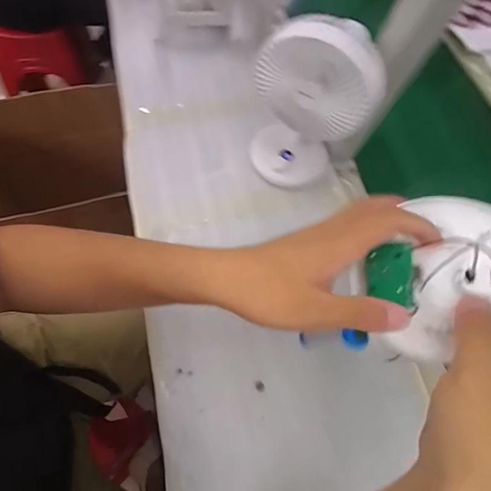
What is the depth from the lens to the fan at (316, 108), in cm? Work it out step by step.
Edges: (310, 13), (310, 183)
True size across the view ≈ 20.6 cm
Apparent size = 183 - 13 = 170 px
Focal length ≈ 340 px
Distance = focal length · true size / apparent size = 340 · 20.6 / 170 = 41.2 cm
